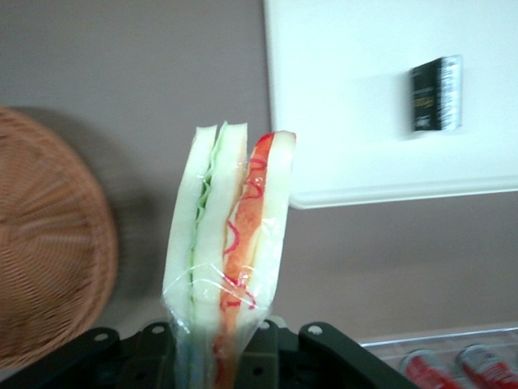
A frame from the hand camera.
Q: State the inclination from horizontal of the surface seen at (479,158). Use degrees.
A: 1°
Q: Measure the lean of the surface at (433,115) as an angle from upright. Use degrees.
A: 5°
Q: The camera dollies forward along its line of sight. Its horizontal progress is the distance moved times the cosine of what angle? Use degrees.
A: 80°
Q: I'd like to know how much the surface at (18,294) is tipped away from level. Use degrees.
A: 2°
